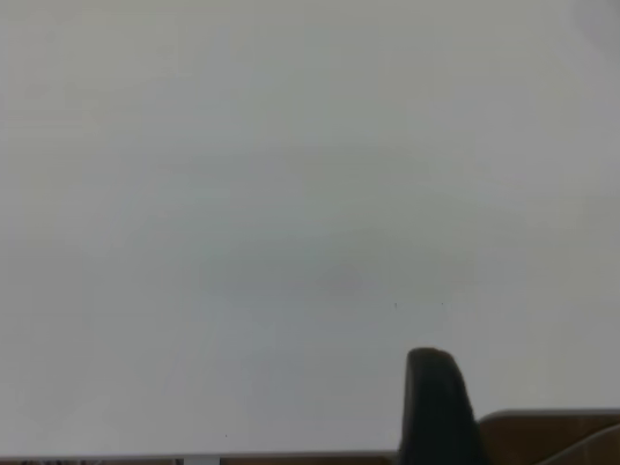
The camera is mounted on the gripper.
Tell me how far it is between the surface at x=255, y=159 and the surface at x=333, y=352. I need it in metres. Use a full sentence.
The straight-line distance between the surface at x=255, y=159 and the surface at x=333, y=352 is 0.165 metres.
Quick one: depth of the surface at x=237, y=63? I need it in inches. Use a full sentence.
The surface at x=237, y=63 is at a depth of 23.1 inches.
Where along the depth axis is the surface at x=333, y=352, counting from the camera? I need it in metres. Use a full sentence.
The surface at x=333, y=352 is at a depth of 0.479 metres.
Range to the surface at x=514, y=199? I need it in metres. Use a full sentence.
The camera sees the surface at x=514, y=199 at a depth of 0.525 metres.
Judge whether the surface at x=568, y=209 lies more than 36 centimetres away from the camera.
yes
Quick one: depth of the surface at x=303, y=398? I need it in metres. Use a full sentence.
From where the picture was taken, the surface at x=303, y=398 is about 0.466 metres away.
